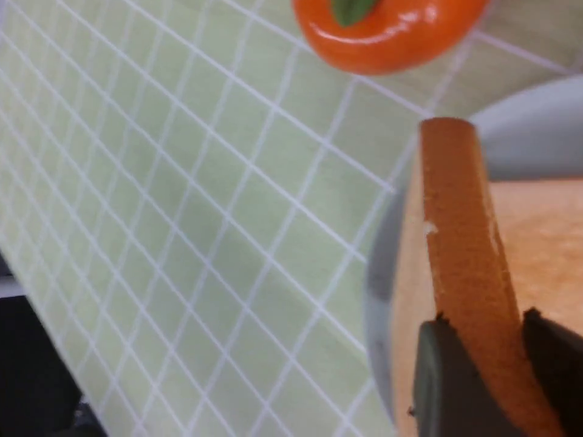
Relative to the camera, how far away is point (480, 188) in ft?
0.507

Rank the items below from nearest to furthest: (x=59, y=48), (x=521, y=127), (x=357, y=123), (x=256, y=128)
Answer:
(x=521, y=127) → (x=357, y=123) → (x=256, y=128) → (x=59, y=48)

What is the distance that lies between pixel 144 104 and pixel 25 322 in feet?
4.135

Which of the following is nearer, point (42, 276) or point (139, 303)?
point (139, 303)

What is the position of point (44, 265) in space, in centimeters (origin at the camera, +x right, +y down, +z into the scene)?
(-26.6, 5.1, 58.5)

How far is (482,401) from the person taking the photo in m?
0.086

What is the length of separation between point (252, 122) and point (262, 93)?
0.020 m

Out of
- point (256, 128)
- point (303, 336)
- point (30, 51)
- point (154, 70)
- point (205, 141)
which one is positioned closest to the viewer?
point (303, 336)

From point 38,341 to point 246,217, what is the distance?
1.277 meters

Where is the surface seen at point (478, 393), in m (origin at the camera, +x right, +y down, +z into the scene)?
(0.029, 0.028, 0.088)

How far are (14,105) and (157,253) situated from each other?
0.350m

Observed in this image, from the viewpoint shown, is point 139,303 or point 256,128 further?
point 139,303

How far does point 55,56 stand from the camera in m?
0.566

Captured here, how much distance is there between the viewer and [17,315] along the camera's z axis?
1521mm

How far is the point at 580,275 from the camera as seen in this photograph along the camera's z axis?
7.98 inches

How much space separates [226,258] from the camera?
0.375 m

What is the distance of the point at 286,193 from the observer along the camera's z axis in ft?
1.097

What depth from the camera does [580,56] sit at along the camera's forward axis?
8.74 inches

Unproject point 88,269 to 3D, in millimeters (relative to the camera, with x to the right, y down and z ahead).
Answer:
(-192, 49, 514)

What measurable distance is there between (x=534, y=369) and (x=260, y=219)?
0.859ft

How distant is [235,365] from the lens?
36.8cm

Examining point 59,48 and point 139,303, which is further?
point 59,48
